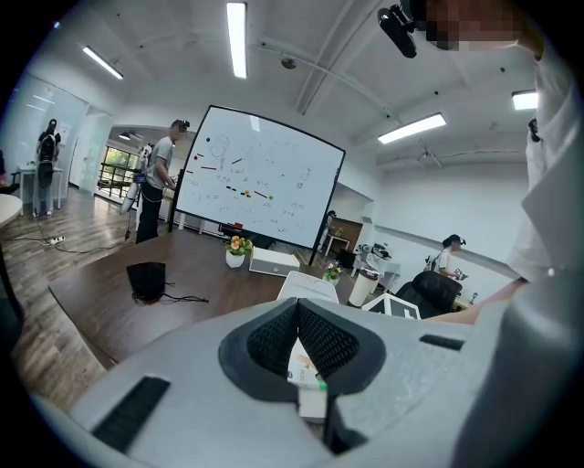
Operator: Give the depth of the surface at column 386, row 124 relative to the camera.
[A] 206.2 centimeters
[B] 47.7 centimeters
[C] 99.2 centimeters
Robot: [A] 206.2 centimeters
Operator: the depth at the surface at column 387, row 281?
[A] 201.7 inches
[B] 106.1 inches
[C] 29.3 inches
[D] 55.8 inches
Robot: [B] 106.1 inches
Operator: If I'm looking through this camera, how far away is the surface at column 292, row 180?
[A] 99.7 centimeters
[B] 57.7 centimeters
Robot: [A] 99.7 centimeters
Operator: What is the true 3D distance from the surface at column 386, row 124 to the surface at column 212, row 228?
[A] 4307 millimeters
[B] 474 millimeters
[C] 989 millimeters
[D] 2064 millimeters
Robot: [A] 4307 millimeters
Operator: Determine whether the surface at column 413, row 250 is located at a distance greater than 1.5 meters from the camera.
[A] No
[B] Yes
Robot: [B] Yes
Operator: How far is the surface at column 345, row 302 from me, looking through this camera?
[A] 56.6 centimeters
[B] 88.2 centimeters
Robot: [A] 56.6 centimeters
